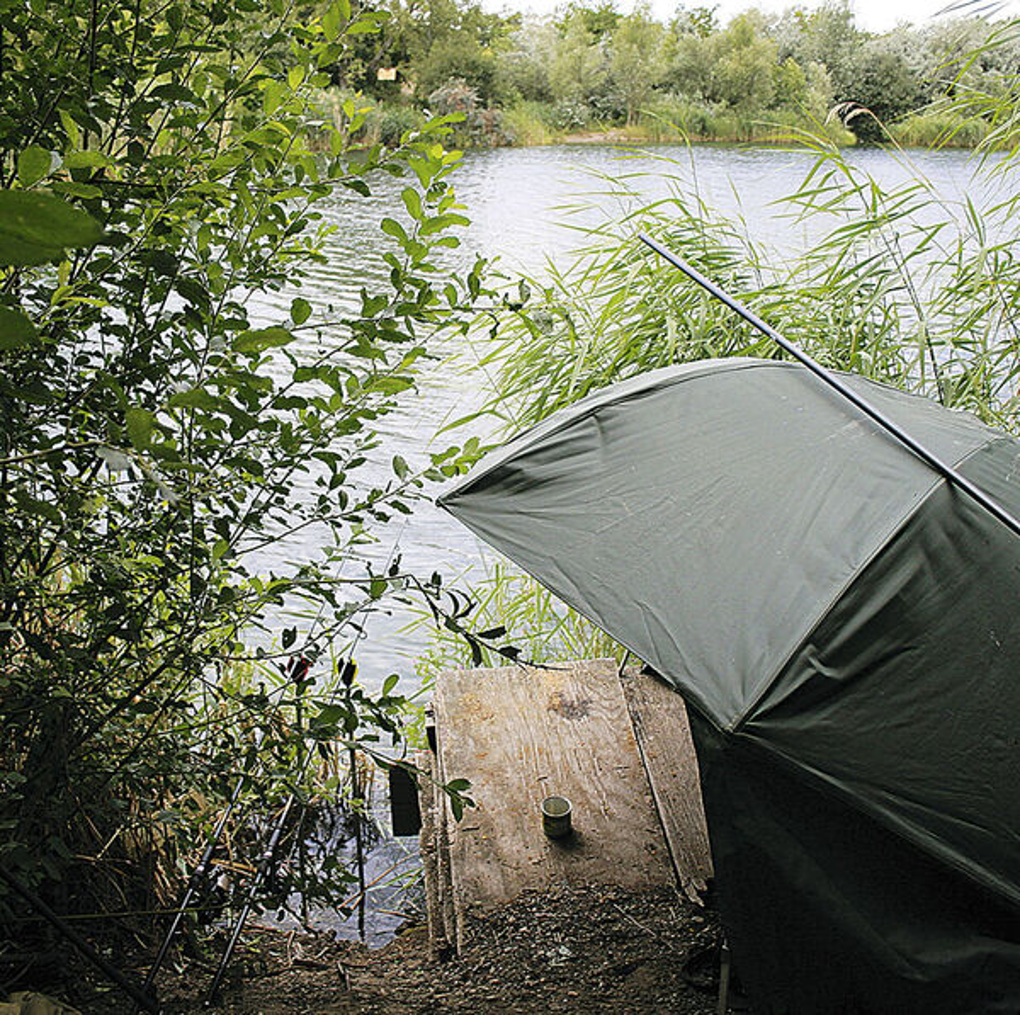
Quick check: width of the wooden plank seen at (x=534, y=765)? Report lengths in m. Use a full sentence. The estimated width of the wooden plank seen at (x=534, y=765) is 0.60 m.
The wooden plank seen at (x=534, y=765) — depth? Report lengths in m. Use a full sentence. In camera coordinates, the wooden plank seen at (x=534, y=765) has a depth of 4.44 m.
